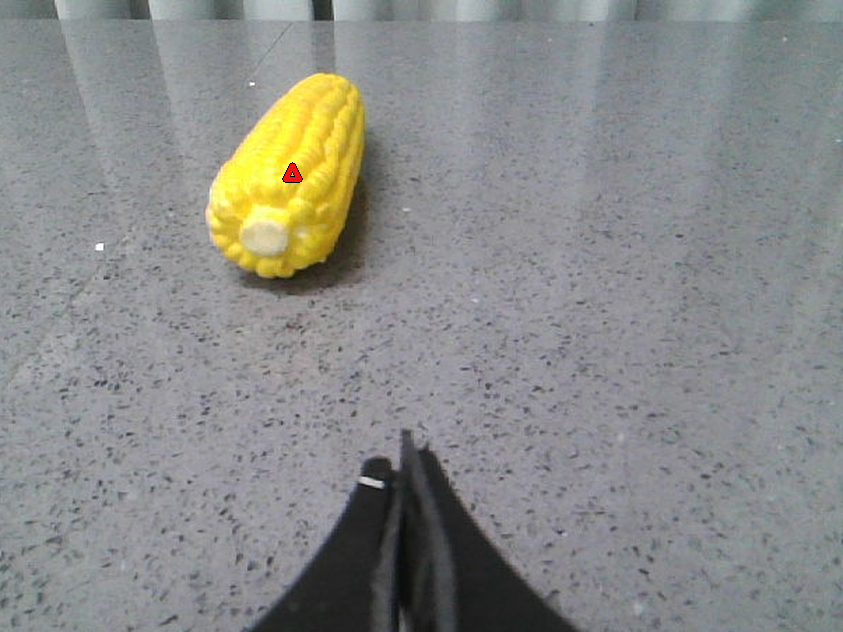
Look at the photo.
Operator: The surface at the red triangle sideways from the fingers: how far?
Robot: 3.8 cm left
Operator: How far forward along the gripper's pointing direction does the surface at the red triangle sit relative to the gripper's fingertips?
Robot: 14.4 cm
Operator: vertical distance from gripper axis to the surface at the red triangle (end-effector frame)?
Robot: 3.5 cm up
